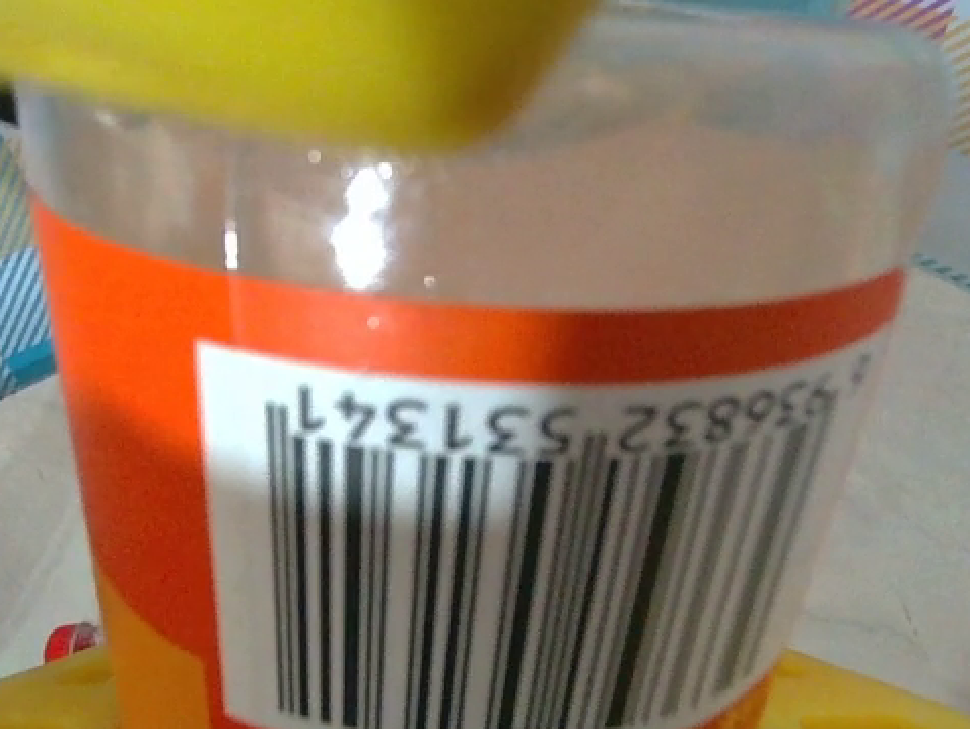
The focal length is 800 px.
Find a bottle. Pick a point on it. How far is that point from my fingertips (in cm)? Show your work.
Where the fingertips would meet: at (427, 677), depth ~ 9.3 cm
Bottle: at (461, 443), depth ~ 4.6 cm
Forward = object depth - fingertip depth = 4.6 - 9.3 = -4.7 cm
Right of the fingertips ~ 0.1 cm
Down from the fingertips ~ -3.1 cm
Total distance = sqrt(forward**2 + right**2 + down**2) = sqrt((-4.7)**2 + 0.1**2 + (-3.1)**2) = 5.6 cm
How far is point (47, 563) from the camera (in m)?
0.512
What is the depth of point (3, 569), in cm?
51.4
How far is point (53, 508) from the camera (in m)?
0.544
